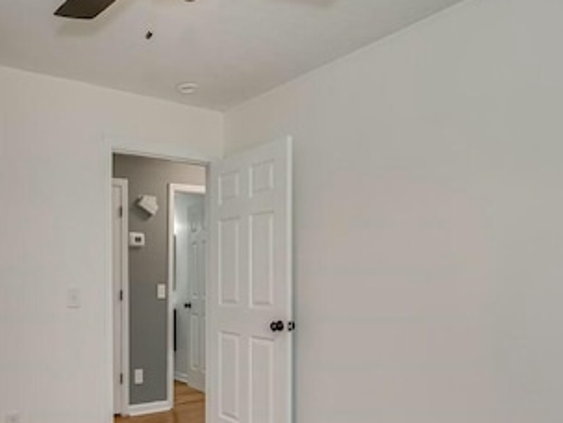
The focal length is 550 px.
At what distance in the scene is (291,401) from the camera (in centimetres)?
333

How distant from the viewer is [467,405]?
2.62 metres

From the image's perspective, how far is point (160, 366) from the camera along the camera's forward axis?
476 centimetres

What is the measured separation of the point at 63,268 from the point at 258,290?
1247mm

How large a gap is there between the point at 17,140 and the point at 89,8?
160 cm

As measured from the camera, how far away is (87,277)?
3.34 meters

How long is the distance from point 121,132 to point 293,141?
114cm

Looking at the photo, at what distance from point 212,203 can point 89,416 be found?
1.72 metres

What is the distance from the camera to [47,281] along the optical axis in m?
3.16

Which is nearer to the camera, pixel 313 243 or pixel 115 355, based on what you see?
pixel 313 243

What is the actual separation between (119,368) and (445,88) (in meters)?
3.19

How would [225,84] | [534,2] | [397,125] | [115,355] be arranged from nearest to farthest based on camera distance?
[534,2]
[397,125]
[225,84]
[115,355]

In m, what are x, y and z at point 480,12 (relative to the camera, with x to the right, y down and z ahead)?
(0.83, -0.86, 2.74)

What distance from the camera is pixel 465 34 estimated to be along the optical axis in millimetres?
2793

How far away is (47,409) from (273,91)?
8.23 feet

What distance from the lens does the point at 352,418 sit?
121 inches

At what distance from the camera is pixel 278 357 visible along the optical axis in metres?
3.30

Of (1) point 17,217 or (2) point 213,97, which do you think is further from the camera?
(2) point 213,97

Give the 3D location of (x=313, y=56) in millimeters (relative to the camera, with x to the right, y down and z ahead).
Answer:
(149, -860, 3295)

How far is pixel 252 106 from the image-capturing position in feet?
12.9

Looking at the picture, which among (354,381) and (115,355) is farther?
(115,355)

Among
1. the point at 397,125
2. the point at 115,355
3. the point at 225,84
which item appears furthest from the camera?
the point at 115,355

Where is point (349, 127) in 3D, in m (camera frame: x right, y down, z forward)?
(0.35, -0.46, 3.29)
